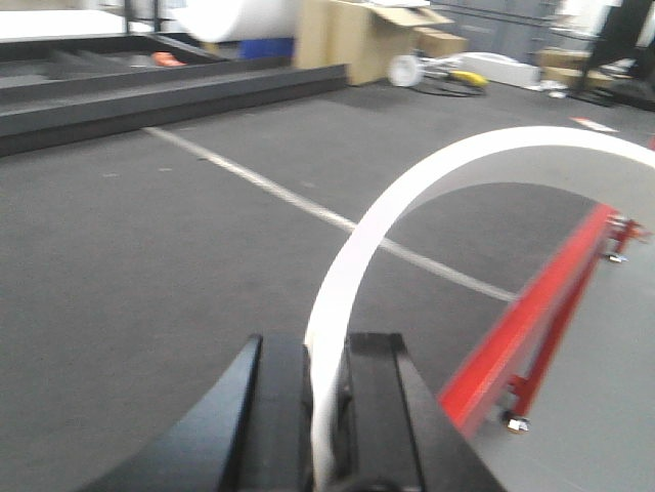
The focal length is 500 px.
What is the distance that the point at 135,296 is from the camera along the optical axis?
632mm

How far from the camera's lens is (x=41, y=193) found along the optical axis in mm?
855

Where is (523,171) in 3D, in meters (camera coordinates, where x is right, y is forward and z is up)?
(0.074, 0.185, 0.018)

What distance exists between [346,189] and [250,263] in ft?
1.083

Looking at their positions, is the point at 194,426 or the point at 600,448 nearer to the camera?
the point at 194,426

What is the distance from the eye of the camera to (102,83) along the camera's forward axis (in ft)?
4.420

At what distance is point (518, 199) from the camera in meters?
0.956

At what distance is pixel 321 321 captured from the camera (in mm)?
133

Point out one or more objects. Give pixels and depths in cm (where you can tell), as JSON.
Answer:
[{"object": "dark mat", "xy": [154, 256], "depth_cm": 71.5}, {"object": "large white roll", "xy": [236, 15]}, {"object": "white band", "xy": [481, 155]}]

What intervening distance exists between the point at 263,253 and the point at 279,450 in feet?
2.226

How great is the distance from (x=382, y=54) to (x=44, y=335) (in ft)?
4.954

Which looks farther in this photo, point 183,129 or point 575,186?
point 183,129

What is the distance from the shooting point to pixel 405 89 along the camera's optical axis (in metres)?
1.790

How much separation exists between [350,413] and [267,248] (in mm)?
687

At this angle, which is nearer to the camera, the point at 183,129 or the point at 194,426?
the point at 194,426

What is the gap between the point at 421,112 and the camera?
5.022ft

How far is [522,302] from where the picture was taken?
2.197 ft

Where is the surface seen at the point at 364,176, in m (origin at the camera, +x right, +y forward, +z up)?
(0.097, 1.056, 0.093)
